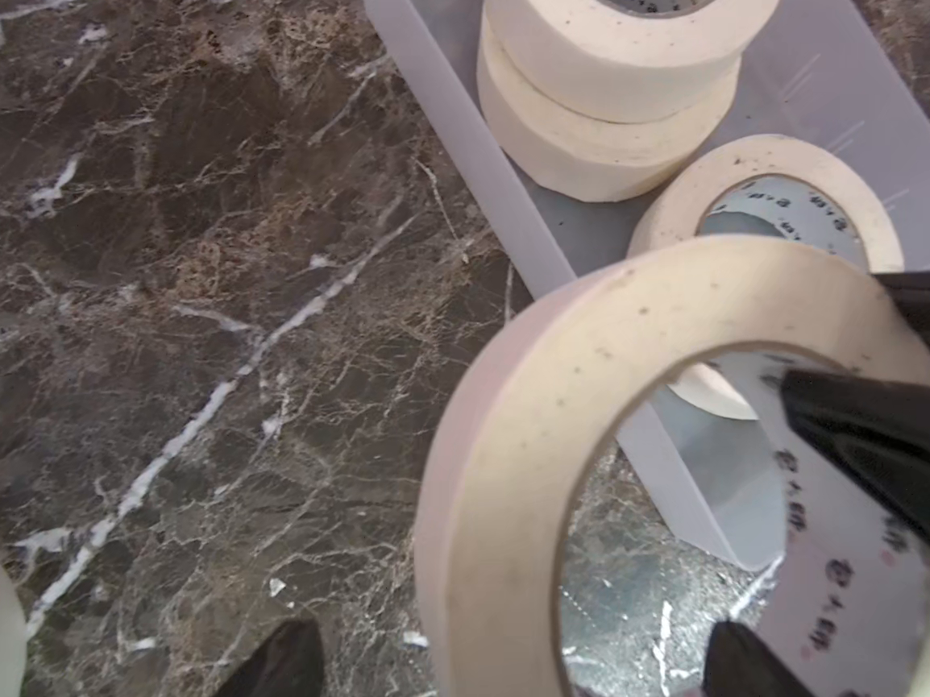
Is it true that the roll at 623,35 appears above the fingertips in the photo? yes
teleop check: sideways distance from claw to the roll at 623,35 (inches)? 1.5 in to the right
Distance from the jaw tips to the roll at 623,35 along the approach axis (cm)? 15.5 cm
